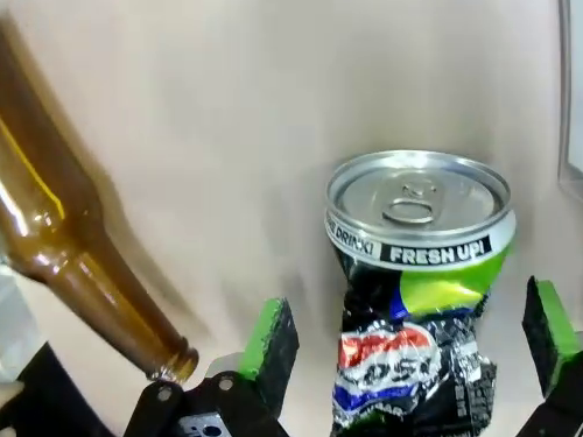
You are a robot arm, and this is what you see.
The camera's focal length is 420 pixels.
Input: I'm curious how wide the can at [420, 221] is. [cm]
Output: 5.0 cm
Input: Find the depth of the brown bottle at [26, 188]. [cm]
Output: 13.2 cm
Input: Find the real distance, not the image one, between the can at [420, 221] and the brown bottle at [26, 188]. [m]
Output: 0.143 m
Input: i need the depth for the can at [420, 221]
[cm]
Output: 10.3 cm
